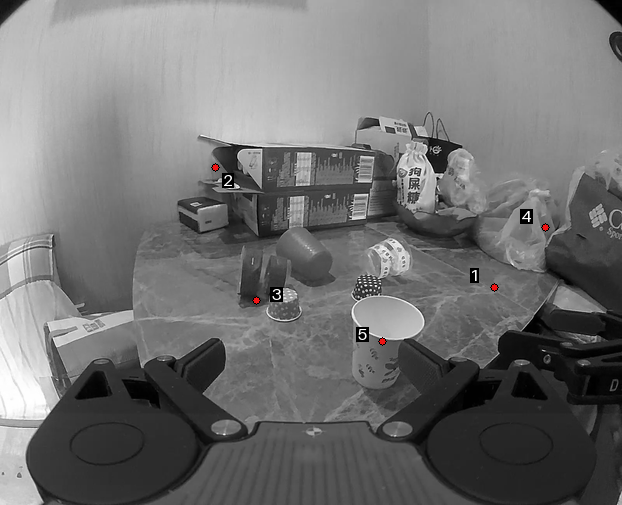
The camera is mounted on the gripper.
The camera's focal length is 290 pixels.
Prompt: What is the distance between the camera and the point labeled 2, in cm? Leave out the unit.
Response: 76.1

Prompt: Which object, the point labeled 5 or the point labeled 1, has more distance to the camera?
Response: point labeled 1

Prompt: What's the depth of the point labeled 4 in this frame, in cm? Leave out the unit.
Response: 58.1

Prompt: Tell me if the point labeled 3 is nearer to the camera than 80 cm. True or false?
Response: true

